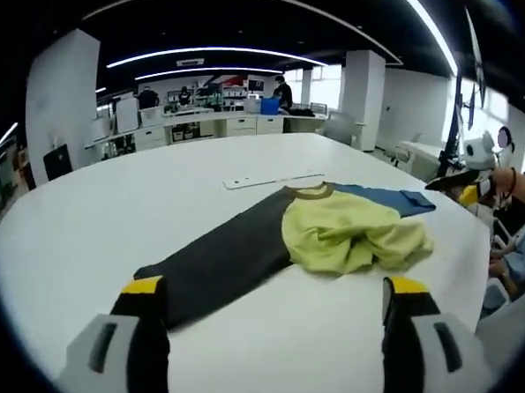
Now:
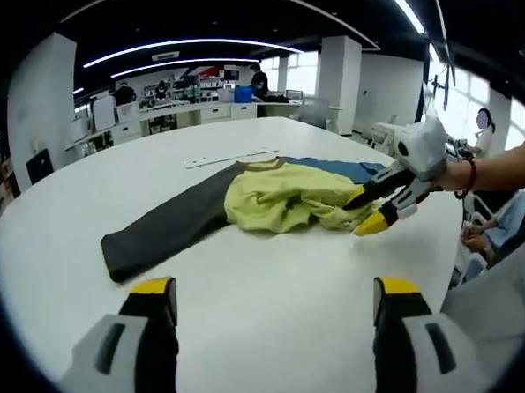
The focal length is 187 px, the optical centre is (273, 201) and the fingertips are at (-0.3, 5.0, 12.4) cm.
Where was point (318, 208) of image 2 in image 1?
[381, 249]
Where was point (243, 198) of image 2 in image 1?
[304, 235]
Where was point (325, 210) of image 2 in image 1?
[387, 251]
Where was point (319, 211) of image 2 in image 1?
[382, 252]
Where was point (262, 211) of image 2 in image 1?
[324, 250]
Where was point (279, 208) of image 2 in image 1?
[345, 248]
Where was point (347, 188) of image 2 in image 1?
[400, 223]
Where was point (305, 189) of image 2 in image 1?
[370, 228]
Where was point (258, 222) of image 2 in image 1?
[324, 263]
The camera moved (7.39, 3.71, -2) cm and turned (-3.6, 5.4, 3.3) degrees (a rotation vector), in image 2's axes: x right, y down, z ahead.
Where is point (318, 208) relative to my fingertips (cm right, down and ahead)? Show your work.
In image 1: (381, 249)
Lens distortion: too large to triangulate
Depth by eye: about 28.2 cm
Right of the camera: about 7.1 cm
Down from the camera: about 1.0 cm
Offset = (right, down, depth) - fingertips = (7.1, 1.0, 28.2) - (-0.3, 5.0, 12.4) = (7.4, -4.0, 15.8) cm
If I closed now, would that point be between the fingertips? no
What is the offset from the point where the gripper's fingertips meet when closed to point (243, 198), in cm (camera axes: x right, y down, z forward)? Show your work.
In image 1: (304, 235)
Lens distortion: small
Corrected for the turn = (304, 235) rotated by (3.6, -5.4, -3.3) degrees = (287, 221)
Shift in x = 287 - 243 = 44 px
Pixels from centre = 287 - 273 = 14 px
Depth = (focal length * move right - pixels from centre * move ahead) / shift = (187 * 7.39 - 14 * (-2)) / 44 = (1381.93 - (-28)) / 44 = 1409.93 / 44 = 32.0 cm
Right of the camera = (x - centre x) * depth / focal length = (243 - 273) * 32.0 / 187 = -5.1 cm
Down from the camera = (y - centre y) * depth / focal length = (198 - 201) * 32.0 / 187 = -0.5 cm
Offset = (right, down, depth) - fingertips = (-5.1, -0.5, 32.0) - (-0.3, 5.0, 12.4) = (-4.8, -5.5, 19.6) cm
If I closed now, would that point be between the fingertips? no
